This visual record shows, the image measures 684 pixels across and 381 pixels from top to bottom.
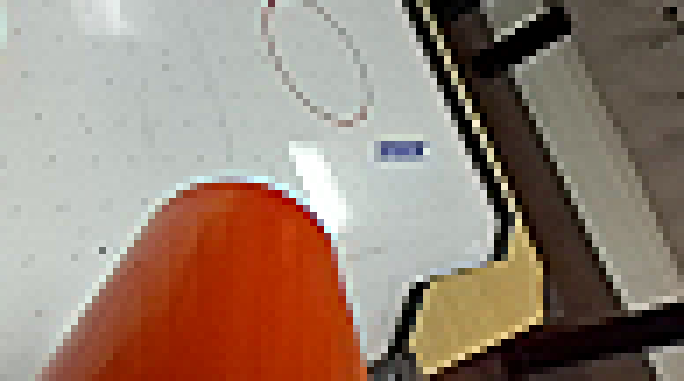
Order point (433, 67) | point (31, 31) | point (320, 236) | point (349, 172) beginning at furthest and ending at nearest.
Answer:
point (433, 67)
point (349, 172)
point (31, 31)
point (320, 236)

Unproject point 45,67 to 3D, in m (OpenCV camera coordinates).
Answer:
(-0.165, -0.070, 0.339)

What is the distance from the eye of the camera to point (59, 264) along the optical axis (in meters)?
0.296

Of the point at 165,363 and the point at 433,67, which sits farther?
the point at 433,67

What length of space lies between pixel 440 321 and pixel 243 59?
267 millimetres

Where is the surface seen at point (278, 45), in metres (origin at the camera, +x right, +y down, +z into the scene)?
(-0.055, -0.123, 0.543)

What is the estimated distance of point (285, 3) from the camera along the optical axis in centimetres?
58.3

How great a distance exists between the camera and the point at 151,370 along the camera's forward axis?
9.2cm

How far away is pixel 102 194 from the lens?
13.07 inches

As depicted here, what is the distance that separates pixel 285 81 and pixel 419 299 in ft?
0.680

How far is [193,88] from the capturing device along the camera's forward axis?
0.430 meters

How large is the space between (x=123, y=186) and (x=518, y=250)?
49.9cm

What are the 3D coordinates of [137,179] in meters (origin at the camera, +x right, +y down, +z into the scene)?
(-0.118, -0.006, 0.356)

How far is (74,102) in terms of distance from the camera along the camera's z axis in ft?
1.132

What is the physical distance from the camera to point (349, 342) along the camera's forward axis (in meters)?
0.132

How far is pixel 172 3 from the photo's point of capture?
45.2 centimetres

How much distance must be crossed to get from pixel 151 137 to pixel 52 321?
134 millimetres

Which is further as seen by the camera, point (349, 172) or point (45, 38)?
point (349, 172)

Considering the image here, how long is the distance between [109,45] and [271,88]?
0.490 ft

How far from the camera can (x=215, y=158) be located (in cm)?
41.6

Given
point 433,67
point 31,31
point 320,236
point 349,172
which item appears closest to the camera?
point 320,236

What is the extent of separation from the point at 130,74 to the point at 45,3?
0.207 ft

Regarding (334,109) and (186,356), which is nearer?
(186,356)
